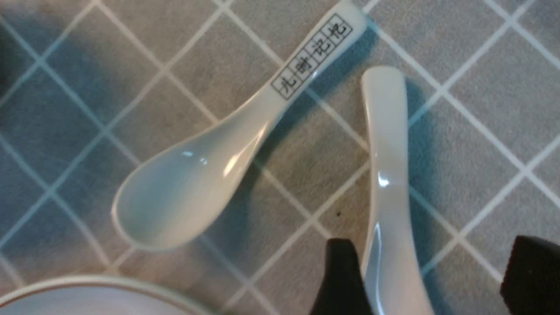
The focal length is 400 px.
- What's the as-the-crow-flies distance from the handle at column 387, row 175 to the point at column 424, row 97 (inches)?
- 1.4 inches.
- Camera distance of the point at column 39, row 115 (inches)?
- 7.4 inches.
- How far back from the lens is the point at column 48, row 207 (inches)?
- 7.3 inches.
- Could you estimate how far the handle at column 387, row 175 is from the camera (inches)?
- 6.7 inches.
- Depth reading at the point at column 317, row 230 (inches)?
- 6.8 inches.
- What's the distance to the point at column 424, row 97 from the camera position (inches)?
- 6.6 inches.
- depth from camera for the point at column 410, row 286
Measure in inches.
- 6.6 inches.
